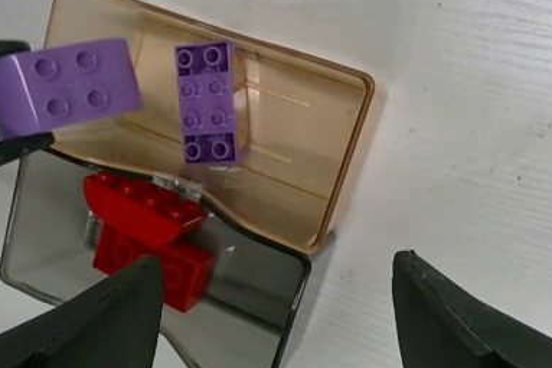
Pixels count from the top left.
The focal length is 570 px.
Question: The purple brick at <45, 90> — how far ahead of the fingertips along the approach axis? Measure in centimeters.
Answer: 9.3 cm

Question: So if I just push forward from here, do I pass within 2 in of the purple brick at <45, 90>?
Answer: No

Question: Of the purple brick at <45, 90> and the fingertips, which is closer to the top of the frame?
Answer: The purple brick at <45, 90>

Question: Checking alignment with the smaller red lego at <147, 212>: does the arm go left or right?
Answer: Left

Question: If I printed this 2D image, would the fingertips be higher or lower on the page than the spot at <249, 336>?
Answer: Higher

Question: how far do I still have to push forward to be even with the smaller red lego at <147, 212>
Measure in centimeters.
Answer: 10.5 cm

